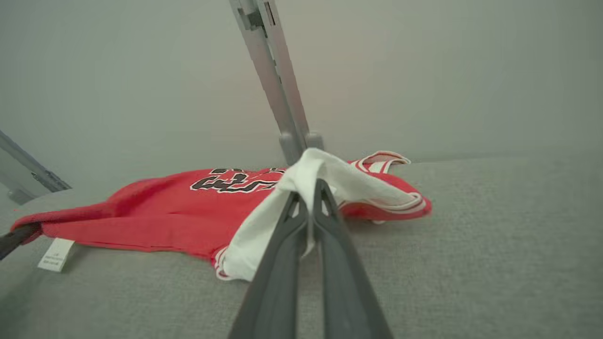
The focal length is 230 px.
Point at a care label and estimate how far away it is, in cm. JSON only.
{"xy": [53, 260], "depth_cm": 24.8}
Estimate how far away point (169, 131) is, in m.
0.60
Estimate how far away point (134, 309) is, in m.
0.19
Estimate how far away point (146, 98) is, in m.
0.55
